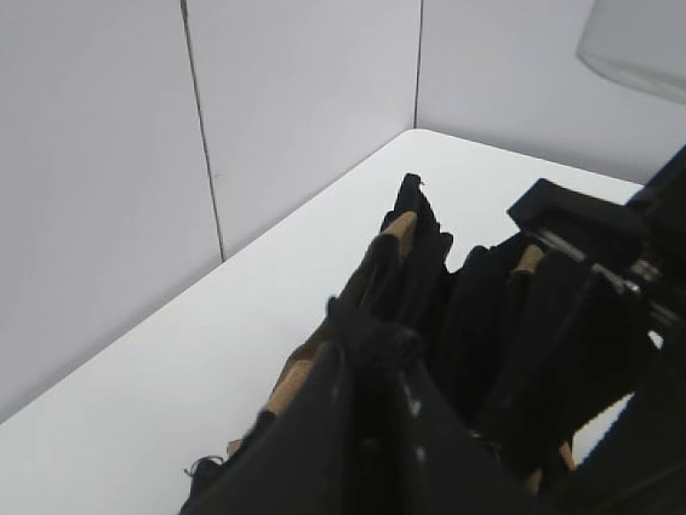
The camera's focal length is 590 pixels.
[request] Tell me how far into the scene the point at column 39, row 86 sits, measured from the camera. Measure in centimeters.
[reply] 41.3 cm
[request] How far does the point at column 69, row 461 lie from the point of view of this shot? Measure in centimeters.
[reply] 44.5 cm
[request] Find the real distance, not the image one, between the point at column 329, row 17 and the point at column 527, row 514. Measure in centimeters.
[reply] 65.1 cm
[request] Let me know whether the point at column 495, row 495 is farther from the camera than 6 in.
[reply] no
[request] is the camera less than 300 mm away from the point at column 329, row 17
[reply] no
